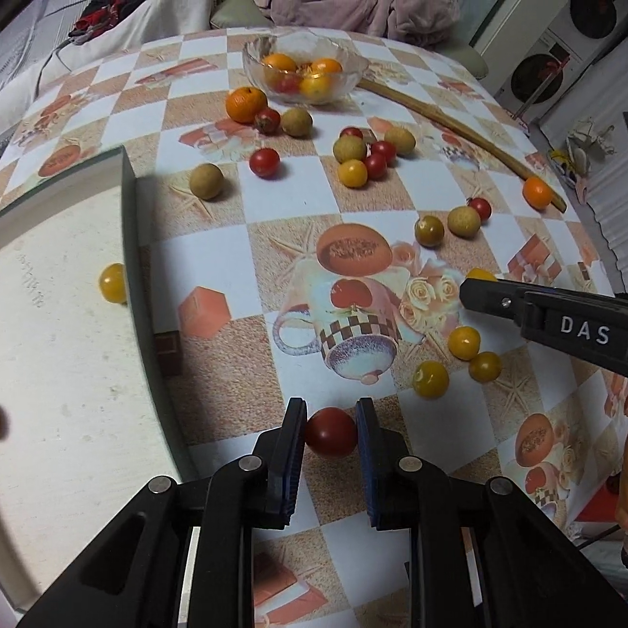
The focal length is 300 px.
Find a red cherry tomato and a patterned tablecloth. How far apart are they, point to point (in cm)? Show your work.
Red cherry tomato: pixel (331, 431), depth ≈ 11.3 cm
Patterned tablecloth: pixel (242, 213), depth ≈ 18.2 cm
Gap across the image ≈ 13.2 cm
Depth gap = 18.2 − 11.3 = 6.9 cm
Straight-line distance = √(gap across the image² + depth gap²) = √(13.2² + 6.9²) = 14.9 cm
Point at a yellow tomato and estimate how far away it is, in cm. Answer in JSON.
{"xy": [112, 281], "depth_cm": 12.9}
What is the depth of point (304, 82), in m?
0.19
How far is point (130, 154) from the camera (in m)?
0.17
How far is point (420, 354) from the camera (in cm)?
18.4
